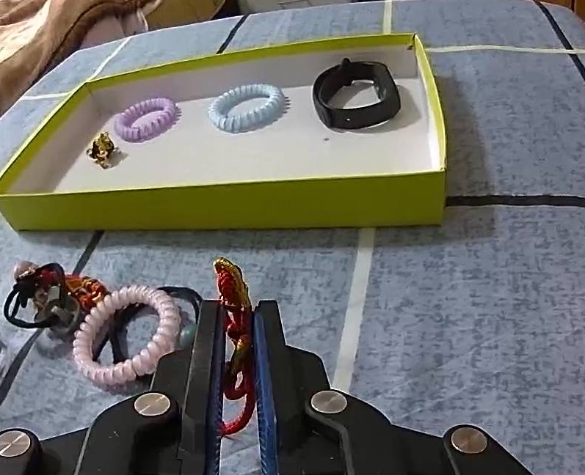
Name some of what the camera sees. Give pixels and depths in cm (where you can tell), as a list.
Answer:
- lime-green tray [223,209]: 22.0 cm
- purple coil tie [147,117]
- black band [355,91]
- red cord bracelet [234,289]
- pink coil tie [128,341]
- blue coil tie [246,106]

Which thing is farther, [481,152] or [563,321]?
[481,152]

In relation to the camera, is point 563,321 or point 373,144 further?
point 373,144

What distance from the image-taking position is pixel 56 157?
311 millimetres

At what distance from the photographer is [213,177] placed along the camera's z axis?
0.869 feet

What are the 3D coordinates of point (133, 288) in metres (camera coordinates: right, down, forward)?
(-0.076, 0.025, 0.208)

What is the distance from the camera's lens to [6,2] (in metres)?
1.45

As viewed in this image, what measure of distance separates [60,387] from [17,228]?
0.14 m

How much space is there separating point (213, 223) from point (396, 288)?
9.8 cm

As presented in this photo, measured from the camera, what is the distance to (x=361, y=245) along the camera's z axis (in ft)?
0.69

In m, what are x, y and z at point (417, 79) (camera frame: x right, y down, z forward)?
(0.090, -0.109, 0.297)

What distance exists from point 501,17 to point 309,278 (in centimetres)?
31.1

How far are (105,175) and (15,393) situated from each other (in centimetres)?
16.4

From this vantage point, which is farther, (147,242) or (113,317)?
(147,242)

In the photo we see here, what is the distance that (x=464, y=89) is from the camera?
0.28 m

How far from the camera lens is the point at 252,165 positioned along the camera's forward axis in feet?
0.87

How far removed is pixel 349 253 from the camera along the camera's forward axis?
209 mm

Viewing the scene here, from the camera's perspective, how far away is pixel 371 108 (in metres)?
0.26
